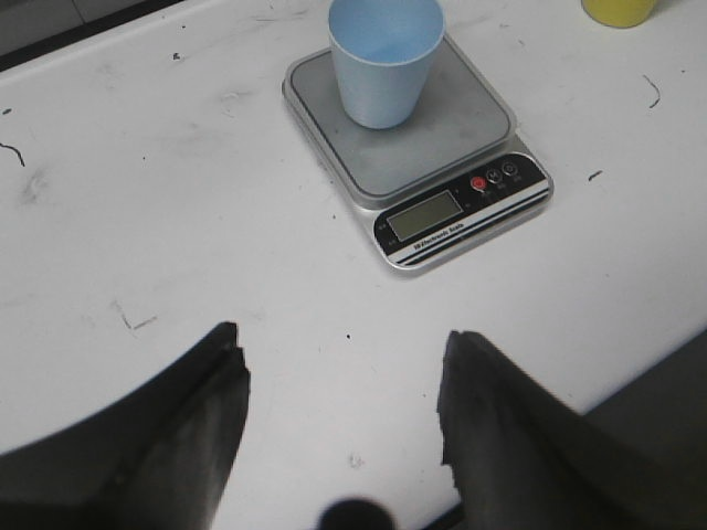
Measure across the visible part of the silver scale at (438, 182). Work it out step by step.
True size ≈ 14.5 cm
Edge pixels: (342, 183), (493, 90)
Size in pixels = sqrt((493 - 342)^2 + (183 - 90)^2) = 177 px
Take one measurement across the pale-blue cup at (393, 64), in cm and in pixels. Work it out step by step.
True size ≈ 6.3 cm
Edge pixels: (334, 64), (430, 64)
Size in pixels = 430 - 334 = 96 px
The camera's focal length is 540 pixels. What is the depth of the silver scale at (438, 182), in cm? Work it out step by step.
Distance = focal length * true size / size in pixels = 540 * 14.5 / 177 = 44.2 cm
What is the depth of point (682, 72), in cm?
49.2
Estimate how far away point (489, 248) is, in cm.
41.4
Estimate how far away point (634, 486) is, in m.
0.067
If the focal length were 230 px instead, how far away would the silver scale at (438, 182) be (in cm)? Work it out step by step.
Distance = focal length * true size / size in pixels = 230 * 14.5 / 177 = 18.8 cm
